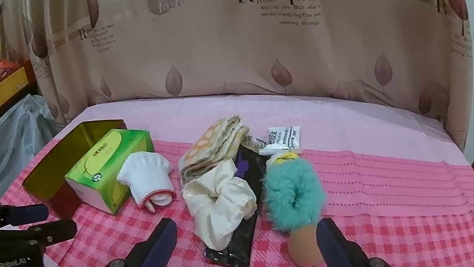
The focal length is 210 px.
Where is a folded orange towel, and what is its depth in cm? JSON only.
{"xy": [214, 143], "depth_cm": 27.0}
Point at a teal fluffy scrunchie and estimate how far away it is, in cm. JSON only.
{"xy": [293, 195], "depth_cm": 23.0}
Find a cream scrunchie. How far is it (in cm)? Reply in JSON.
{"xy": [221, 202], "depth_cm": 20.2}
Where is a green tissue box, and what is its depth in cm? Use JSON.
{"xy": [107, 168], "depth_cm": 24.6}
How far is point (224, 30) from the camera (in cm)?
42.5
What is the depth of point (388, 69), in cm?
40.8
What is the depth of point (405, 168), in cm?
29.9
